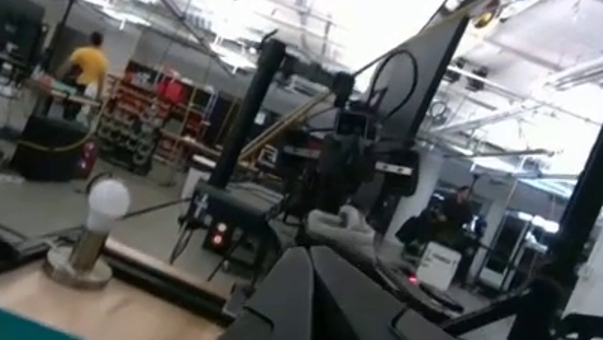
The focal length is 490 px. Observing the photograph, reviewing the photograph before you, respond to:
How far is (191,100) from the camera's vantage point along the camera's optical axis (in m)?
5.109

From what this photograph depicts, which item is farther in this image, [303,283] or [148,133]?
[148,133]

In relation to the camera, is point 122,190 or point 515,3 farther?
point 515,3

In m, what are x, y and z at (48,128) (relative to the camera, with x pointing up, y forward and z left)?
(0.374, 4.240, 2.287)

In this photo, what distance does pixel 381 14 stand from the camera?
511.0 centimetres

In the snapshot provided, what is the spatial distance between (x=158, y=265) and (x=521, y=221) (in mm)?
4753

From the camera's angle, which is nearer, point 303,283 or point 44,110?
point 303,283

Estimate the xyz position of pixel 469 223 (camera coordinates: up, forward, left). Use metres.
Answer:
(-0.531, 4.935, -1.653)

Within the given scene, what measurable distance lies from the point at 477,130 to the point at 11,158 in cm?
451.2

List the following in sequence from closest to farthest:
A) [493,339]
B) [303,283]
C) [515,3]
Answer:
1. [303,283]
2. [493,339]
3. [515,3]

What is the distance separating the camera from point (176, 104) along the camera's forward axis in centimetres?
508.7

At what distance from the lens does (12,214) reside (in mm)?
3353

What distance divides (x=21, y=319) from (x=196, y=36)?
5.188 meters

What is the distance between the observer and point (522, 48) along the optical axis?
16.325 feet

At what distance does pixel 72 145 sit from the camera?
14.474 ft

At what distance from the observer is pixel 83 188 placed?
191.83 inches

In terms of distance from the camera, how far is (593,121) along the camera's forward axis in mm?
4996

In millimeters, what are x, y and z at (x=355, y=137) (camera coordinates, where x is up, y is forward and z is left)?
(39, 595, -64)

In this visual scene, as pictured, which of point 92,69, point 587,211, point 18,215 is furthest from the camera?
point 92,69

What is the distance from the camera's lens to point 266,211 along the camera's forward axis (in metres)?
1.103

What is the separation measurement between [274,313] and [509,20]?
5179 millimetres

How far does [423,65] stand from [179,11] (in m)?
4.666

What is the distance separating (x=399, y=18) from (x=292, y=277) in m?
5.374
